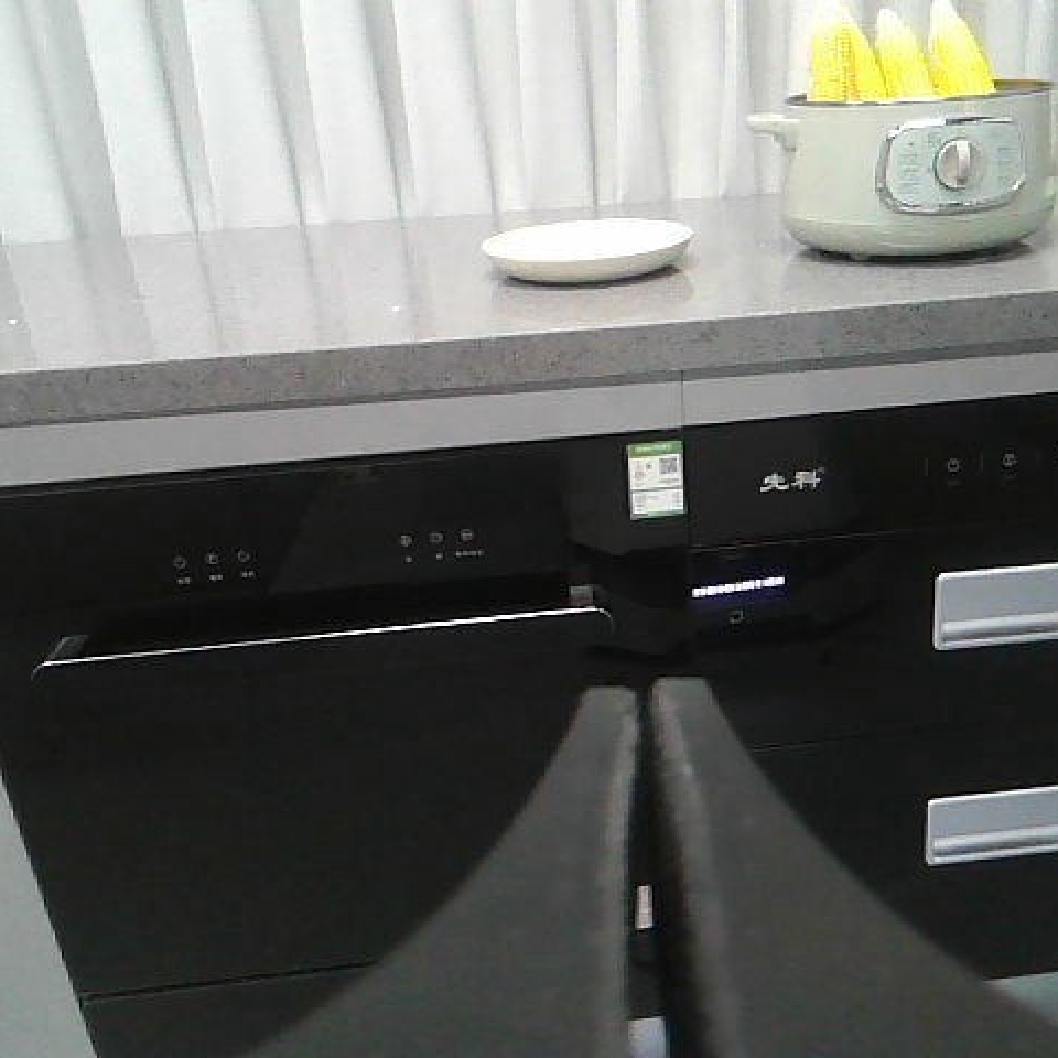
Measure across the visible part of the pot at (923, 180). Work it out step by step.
Actual size ≈ 12.4 cm
Edges: (917, 100), (929, 253)
Size in the image = √((929 − 917)² + (253 − 100)²) = 153 px
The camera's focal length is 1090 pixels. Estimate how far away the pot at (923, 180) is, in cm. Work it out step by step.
Distance = focal length × actual size / size in the image = 1090 × 12.4 / 153 = 88.3 cm
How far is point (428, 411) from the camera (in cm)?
84.1
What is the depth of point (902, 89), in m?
1.041
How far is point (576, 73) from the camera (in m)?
1.354
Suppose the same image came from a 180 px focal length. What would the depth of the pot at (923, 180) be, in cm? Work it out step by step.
Distance = focal length × actual size / size in the image = 180 × 12.4 / 153 = 14.6 cm
